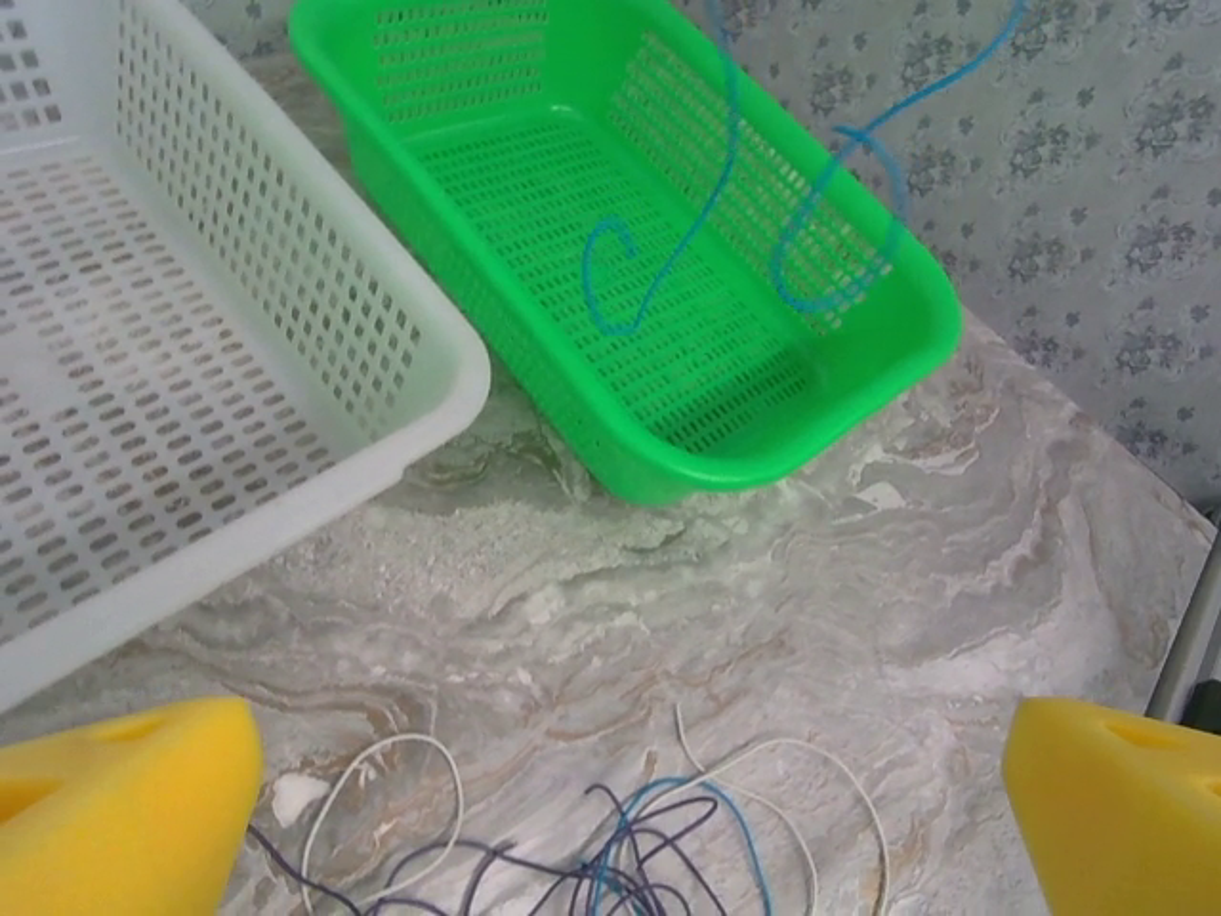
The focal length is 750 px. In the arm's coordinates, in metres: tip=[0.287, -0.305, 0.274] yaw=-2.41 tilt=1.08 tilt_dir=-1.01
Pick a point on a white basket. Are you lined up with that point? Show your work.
White basket: at (231, 361)
Going straight down, the gripper lands at: (441, 896)
Offset right in the picture ~ -0.137 m
Offset up in the picture ~ 0.231 m
Picture right, in the arm's axes = (cos(yaw), sin(yaw)) = (cos(-2.41), sin(-2.41)) = (-0.744, -0.668)
Picture up, in the arm's axes = (-sin(yaw), cos(yaw)) = (0.668, -0.744)
Move = offset right * picture right + offset up * picture up = -0.137 * (-0.744, -0.668) + 0.231 * (0.668, -0.744) = (0.256, -0.080) m
New position = tip + move = (0.287, -0.305) + (0.256, -0.080) = (0.543, -0.385) m
Length of the move = sqrt(0.256**2 + (-0.080)**2) = 0.268 m
Lined up (within 0.02 m)? 0.268 >= 0.02, so no
